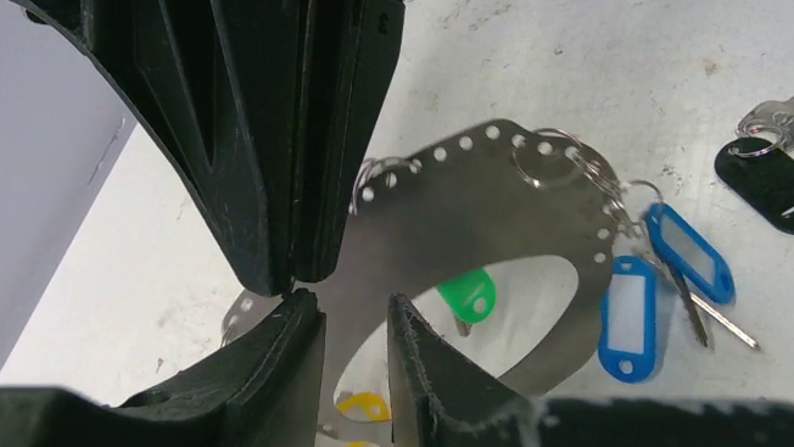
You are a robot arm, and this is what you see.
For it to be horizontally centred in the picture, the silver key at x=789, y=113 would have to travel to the left.
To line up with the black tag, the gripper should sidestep right.
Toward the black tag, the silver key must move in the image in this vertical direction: down.
